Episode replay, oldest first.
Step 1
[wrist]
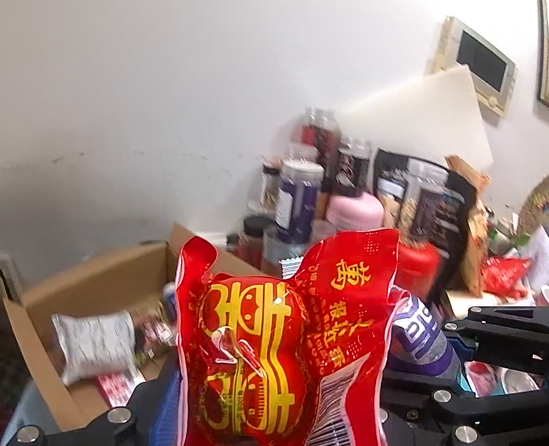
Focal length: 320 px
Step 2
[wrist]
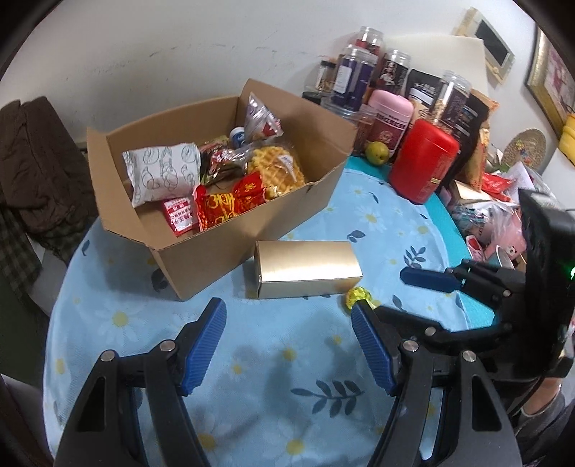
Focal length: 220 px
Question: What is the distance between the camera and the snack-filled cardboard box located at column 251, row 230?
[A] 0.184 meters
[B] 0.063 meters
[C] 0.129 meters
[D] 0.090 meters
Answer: [A]

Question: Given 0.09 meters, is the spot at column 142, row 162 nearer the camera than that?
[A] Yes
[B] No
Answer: [B]

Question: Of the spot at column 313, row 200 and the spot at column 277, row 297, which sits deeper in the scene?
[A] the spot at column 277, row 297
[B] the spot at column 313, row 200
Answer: [B]

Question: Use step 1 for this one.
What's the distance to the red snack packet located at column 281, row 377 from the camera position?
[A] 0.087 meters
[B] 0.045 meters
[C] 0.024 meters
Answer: [A]

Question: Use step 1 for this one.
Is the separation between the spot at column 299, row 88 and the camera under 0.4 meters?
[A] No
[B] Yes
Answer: [A]

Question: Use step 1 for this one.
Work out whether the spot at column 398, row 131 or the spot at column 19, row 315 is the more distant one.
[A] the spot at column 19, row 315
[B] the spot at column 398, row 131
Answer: [B]

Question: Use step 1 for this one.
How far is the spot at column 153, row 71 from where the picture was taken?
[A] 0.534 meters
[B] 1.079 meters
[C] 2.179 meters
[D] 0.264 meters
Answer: [A]

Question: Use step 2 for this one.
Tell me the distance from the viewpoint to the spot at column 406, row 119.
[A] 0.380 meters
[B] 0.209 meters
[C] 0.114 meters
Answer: [A]

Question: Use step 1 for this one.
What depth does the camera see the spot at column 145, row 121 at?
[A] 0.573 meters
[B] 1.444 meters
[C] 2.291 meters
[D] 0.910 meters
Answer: [A]

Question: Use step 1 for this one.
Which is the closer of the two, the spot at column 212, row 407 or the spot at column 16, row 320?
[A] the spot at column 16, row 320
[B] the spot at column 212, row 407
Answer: [B]

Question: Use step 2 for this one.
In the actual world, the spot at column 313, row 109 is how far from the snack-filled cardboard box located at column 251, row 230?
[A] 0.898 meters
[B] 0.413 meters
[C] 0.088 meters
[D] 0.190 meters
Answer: [D]

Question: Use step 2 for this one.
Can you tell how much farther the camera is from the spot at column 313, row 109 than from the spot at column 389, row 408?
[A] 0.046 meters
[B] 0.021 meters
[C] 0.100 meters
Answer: [C]

